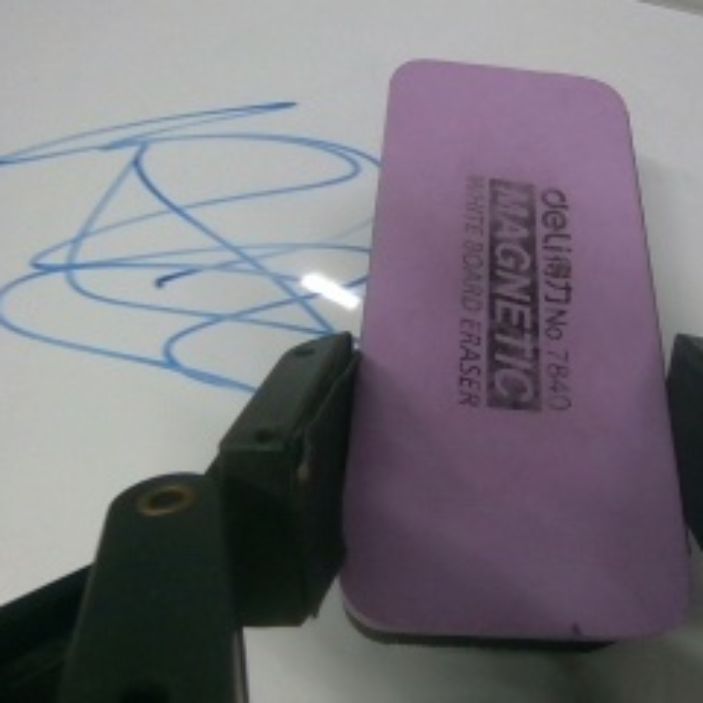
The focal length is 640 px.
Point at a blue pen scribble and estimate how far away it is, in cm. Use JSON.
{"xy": [174, 270], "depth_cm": 16.2}
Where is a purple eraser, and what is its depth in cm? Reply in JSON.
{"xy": [514, 528], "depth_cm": 8.5}
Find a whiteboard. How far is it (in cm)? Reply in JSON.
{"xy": [57, 329], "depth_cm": 15.8}
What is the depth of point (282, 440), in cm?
6.9
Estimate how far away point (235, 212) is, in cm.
16.9
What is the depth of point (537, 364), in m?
0.095
